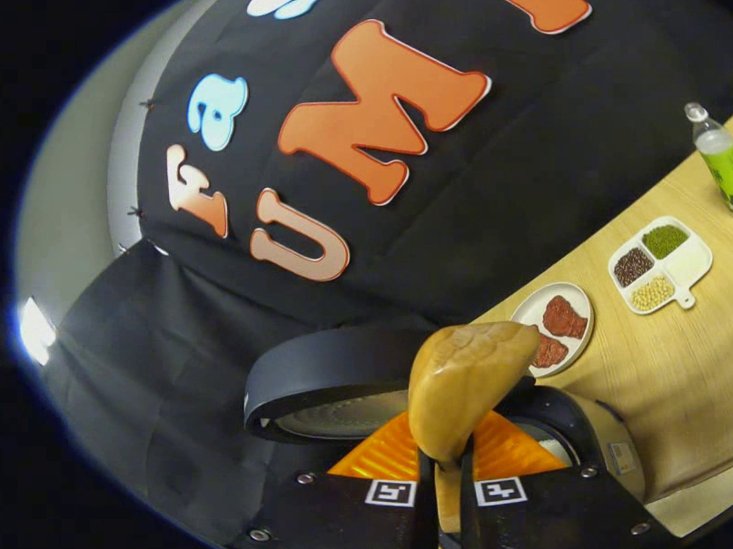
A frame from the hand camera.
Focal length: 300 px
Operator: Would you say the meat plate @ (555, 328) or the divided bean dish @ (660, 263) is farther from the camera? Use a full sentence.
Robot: Of the meat plate @ (555, 328) and the divided bean dish @ (660, 263), the more distant from the viewpoint is the meat plate.
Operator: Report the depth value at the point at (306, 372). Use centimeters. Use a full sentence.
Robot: In camera coordinates, the point at (306, 372) has a depth of 12.8 centimeters.
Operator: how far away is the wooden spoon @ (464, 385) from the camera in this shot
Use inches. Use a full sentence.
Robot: From the viewpoint of this photo, the wooden spoon @ (464, 385) is 3.0 inches away.
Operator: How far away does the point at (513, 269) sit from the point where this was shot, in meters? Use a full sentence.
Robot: The z-distance from the camera to the point at (513, 269) is 0.613 meters.
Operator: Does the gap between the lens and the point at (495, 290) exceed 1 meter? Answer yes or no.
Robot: no
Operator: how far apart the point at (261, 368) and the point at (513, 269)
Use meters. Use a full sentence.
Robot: In the real scene, the point at (261, 368) and the point at (513, 269) are separated by 0.617 meters, point to point.
